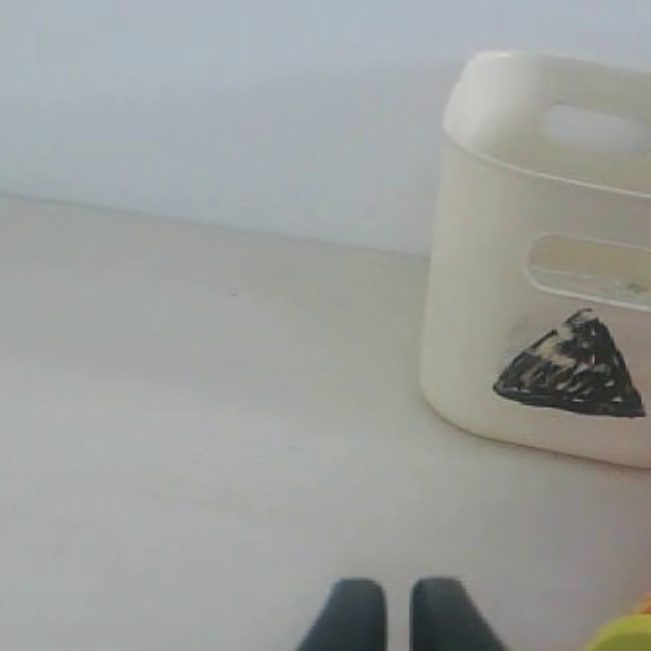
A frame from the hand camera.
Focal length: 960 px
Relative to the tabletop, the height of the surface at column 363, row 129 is 8.0 centimetres.
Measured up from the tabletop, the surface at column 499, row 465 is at 0.0 centimetres.
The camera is 26.8 centimetres above the tabletop.
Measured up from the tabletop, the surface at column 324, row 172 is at 4.7 centimetres.
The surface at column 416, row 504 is 0.0 centimetres above the tabletop.
